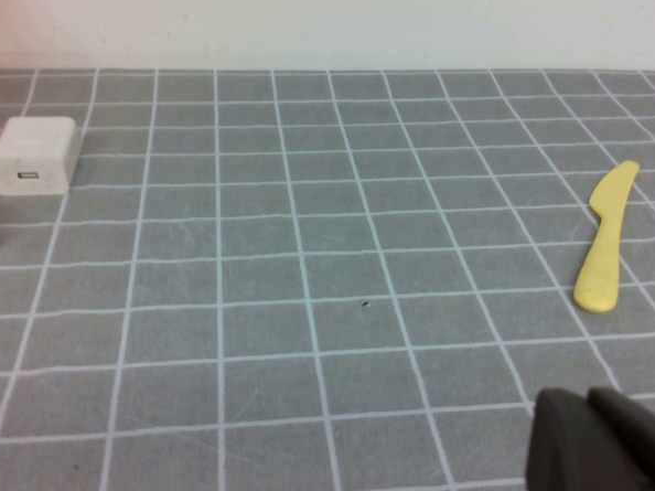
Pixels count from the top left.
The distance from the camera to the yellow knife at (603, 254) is 0.432 meters.
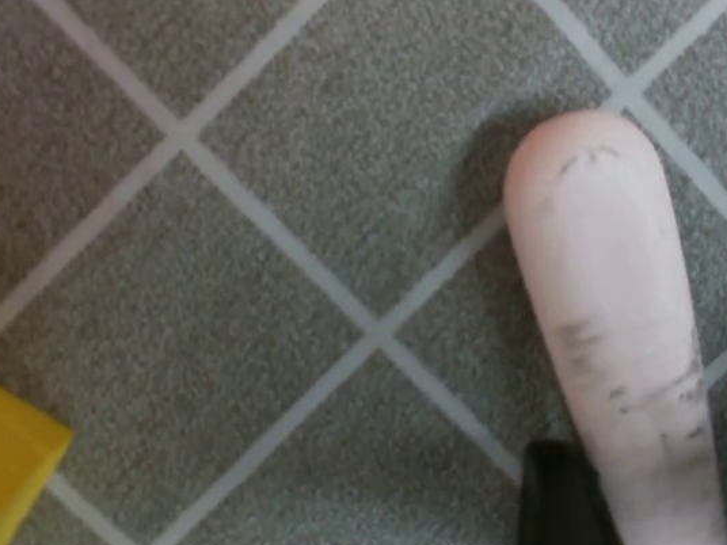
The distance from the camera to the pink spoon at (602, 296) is 0.107 meters.
